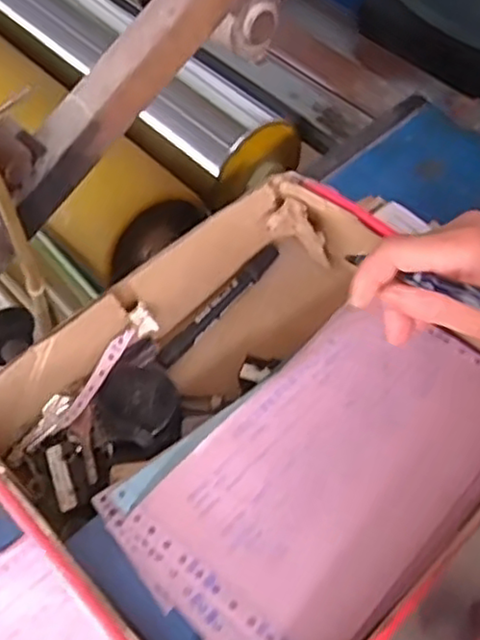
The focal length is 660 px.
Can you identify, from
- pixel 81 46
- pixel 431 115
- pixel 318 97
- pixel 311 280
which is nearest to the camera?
pixel 311 280

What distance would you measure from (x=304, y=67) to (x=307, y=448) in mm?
568

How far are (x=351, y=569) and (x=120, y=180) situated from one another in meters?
0.477

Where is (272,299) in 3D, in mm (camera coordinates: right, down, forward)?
(25, -15, 512)

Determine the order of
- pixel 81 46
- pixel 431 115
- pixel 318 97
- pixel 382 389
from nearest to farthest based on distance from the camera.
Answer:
1. pixel 382 389
2. pixel 431 115
3. pixel 318 97
4. pixel 81 46

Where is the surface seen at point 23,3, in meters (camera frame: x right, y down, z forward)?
(-0.287, -0.420, 0.928)

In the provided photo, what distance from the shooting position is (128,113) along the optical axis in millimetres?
438

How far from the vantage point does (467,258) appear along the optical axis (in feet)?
1.057

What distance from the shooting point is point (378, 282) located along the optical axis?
34.8 centimetres

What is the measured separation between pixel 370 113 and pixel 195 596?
1.995 feet

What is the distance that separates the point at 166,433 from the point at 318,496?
113 mm

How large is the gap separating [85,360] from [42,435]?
0.058 meters

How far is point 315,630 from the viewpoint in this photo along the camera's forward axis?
336 millimetres

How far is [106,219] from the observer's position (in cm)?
68.7

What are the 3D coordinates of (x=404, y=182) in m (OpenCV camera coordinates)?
(0.143, -0.119, 0.574)

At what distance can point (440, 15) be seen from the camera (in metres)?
0.901

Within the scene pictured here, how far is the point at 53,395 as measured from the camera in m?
0.455

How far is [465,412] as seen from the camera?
0.421m

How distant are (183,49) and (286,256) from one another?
170 millimetres

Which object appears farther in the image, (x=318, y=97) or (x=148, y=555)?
(x=318, y=97)

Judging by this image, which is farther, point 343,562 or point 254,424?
point 254,424

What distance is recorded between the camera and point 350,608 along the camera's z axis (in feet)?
1.144
